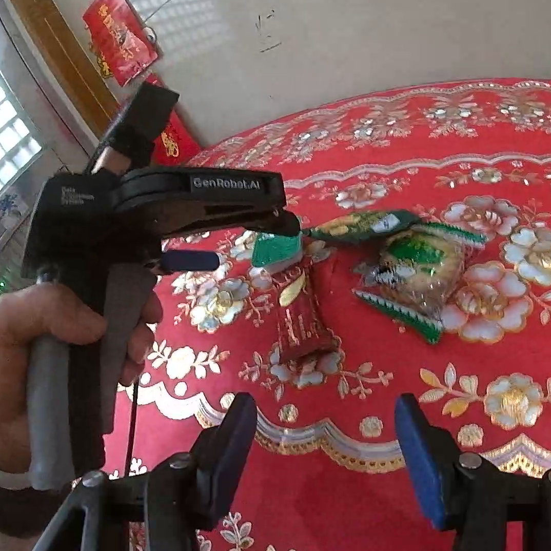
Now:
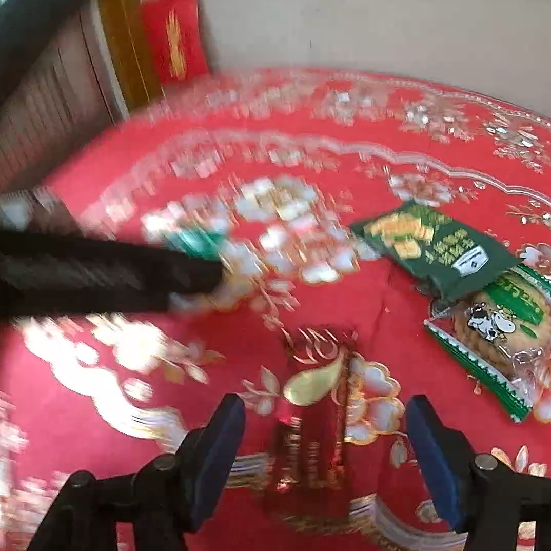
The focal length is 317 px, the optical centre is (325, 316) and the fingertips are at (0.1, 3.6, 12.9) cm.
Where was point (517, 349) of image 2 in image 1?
[418, 287]
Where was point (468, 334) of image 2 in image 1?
[386, 290]
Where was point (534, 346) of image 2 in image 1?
[433, 280]
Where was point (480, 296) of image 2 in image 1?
[385, 257]
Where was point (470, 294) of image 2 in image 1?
[378, 258]
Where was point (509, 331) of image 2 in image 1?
[409, 275]
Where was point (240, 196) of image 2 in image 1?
[233, 245]
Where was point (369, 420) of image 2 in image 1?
[320, 368]
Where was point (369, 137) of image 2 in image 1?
[322, 166]
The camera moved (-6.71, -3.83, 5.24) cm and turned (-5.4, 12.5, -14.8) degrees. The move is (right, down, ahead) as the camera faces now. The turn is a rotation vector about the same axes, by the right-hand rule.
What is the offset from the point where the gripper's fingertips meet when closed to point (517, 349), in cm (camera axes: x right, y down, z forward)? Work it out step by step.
Same point in image 1: (418, 287)
Lens distortion: too large to triangulate
Depth by eye ≈ 12.2 cm
Right of the camera ≈ 8.6 cm
Down from the camera ≈ 1.4 cm
Offset = (right, down, depth) - fingertips = (8.6, 1.4, 12.2) - (0.1, 3.6, 12.9) = (8.5, -2.2, -0.7) cm
Between the fingers? no
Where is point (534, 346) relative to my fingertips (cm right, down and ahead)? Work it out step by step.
Same point in image 1: (433, 280)
Lens distortion: too large to triangulate
Depth by eye ≈ 12.2 cm
Right of the camera ≈ 9.6 cm
Down from the camera ≈ 1.3 cm
Offset = (right, down, depth) - fingertips = (9.6, 1.3, 12.2) - (0.1, 3.6, 12.9) = (9.5, -2.3, -0.7) cm
Between the fingers? no
